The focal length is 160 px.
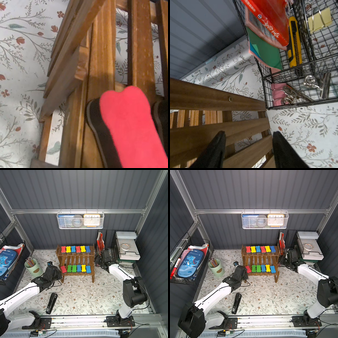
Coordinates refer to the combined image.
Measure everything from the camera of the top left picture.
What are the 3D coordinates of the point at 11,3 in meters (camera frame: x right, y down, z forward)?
(-0.141, -0.144, 0.288)

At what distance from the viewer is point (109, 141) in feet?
0.315

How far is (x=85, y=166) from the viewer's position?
3.76 inches

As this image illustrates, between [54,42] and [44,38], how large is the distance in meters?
0.035

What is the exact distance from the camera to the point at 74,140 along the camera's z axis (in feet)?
0.326

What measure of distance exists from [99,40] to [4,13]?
0.229m

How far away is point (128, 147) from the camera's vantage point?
96mm

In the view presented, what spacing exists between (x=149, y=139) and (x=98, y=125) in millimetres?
31

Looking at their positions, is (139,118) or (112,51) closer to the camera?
(139,118)

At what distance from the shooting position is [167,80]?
0.534 feet

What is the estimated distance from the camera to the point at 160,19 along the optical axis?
0.636 feet

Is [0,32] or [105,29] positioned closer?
[105,29]

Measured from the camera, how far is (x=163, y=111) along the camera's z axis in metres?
0.128

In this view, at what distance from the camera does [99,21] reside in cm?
14.7

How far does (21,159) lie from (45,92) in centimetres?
9.8

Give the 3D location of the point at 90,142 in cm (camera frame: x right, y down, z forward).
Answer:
(0.3, 3.6, 10.3)

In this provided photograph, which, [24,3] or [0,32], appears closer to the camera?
[0,32]
